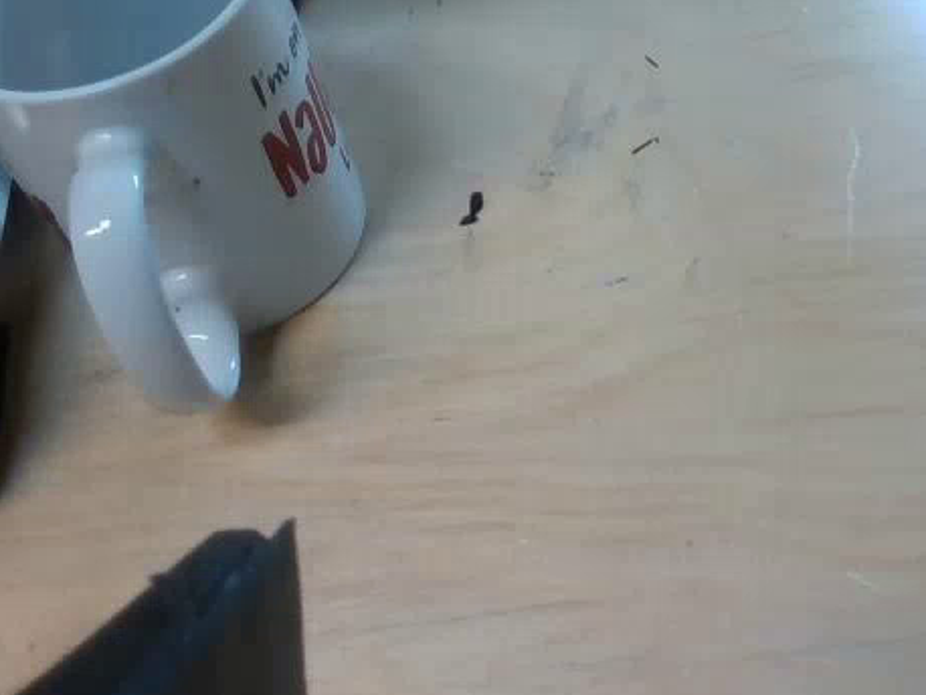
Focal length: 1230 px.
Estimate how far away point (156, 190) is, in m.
0.28
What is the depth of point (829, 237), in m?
0.34
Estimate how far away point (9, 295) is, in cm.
35.9
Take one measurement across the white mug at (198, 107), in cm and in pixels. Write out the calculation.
Physical span: about 7.2 cm
Edges: (47, 203), (304, 42)
Span in the image = sqrt((304 - 47)^2 + (203 - 42)^2) = 303 px
